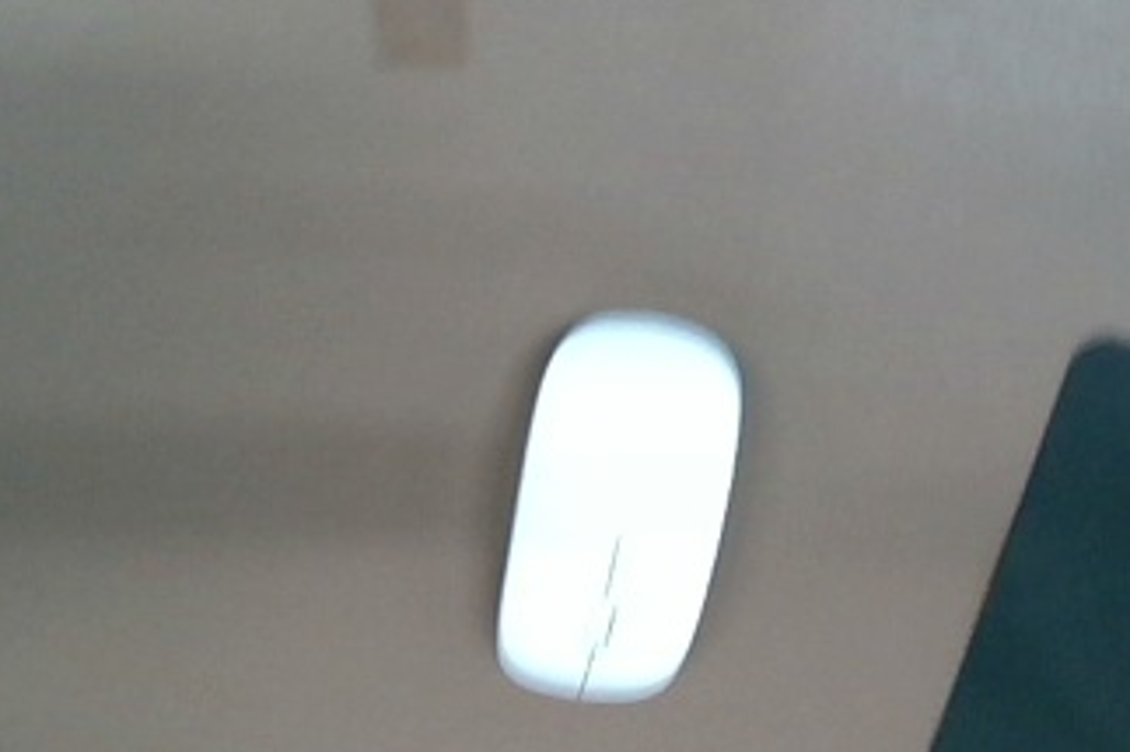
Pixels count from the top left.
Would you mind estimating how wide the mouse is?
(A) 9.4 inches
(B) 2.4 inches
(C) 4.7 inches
B
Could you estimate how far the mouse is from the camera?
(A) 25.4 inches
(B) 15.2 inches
B
